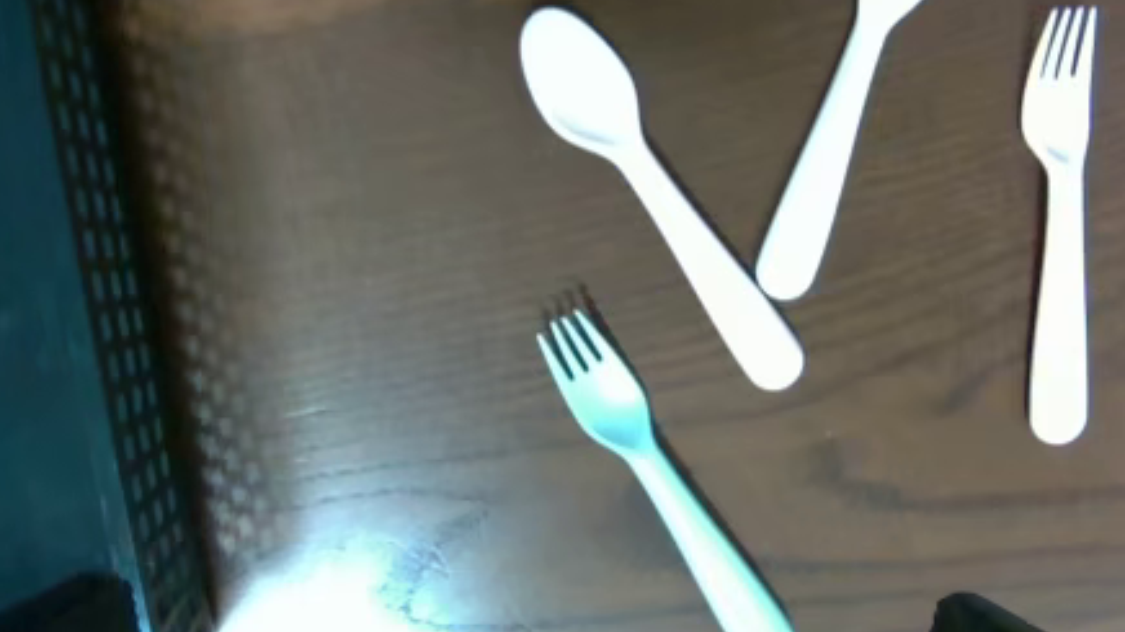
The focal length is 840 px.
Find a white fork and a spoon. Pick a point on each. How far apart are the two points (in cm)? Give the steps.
White fork: at (1056, 114), depth ≈ 30.7 cm
Spoon: at (579, 83), depth ≈ 29.1 cm
Gap across the image ≈ 17.8 cm
Depth gap = 30.7 - 29.1 = 1.6 cm
Total distance = √(gap across the image² + depth gap²) = √(17.8² + 1.6²) = 17.9 cm
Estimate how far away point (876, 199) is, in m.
0.309
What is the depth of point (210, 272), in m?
0.297
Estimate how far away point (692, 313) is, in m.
0.309
